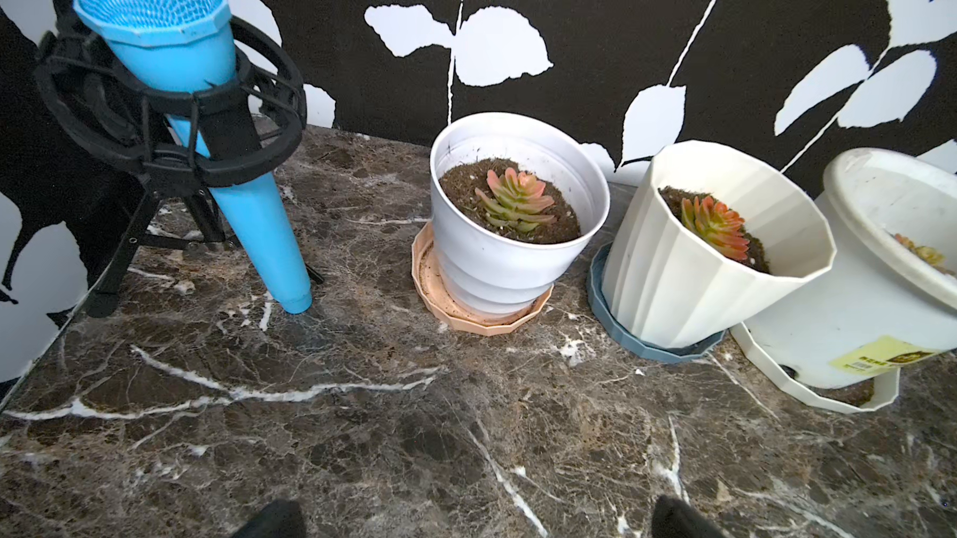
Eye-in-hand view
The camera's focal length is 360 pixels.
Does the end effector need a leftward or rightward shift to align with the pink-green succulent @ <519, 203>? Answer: Right.
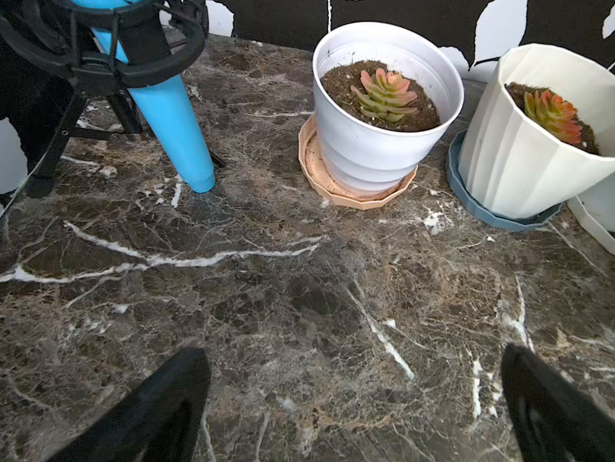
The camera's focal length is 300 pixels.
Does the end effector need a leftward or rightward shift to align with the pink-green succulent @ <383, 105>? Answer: Right.
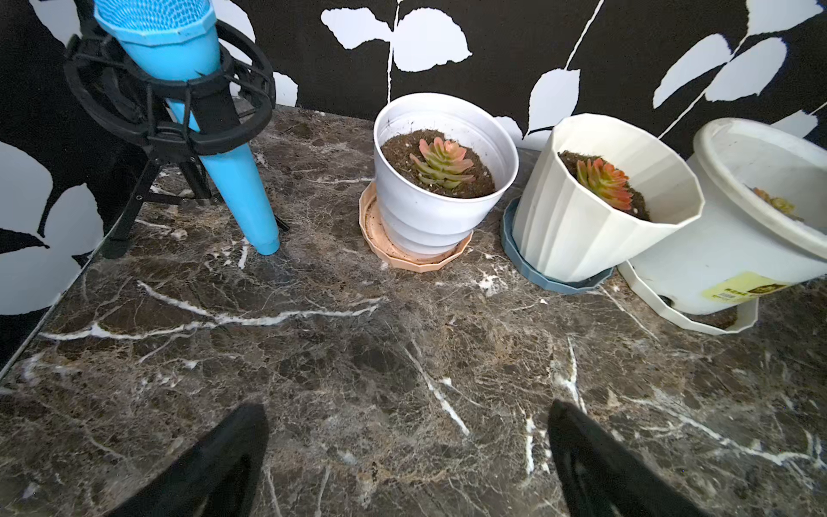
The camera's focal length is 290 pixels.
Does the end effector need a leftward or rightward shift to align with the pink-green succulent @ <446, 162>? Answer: Right.
